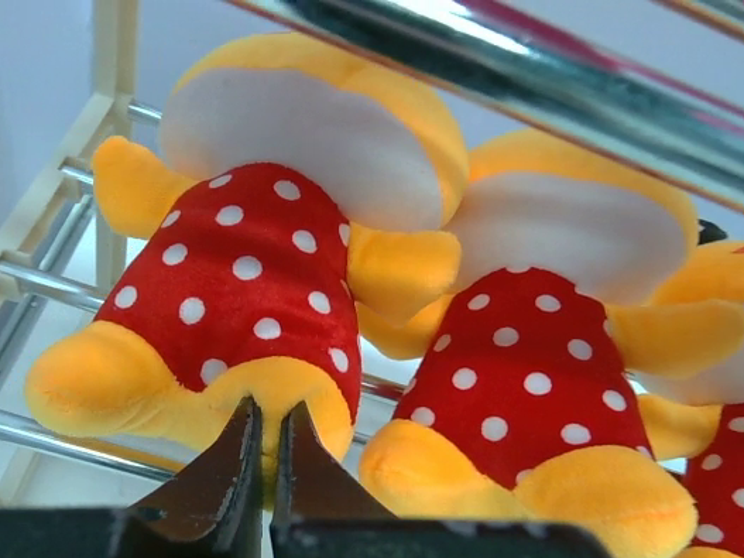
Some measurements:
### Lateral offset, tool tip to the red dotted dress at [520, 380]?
76 millimetres right

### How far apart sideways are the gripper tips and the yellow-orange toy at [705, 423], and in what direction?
172 millimetres right

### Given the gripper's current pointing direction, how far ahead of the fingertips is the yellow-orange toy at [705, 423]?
40 millimetres

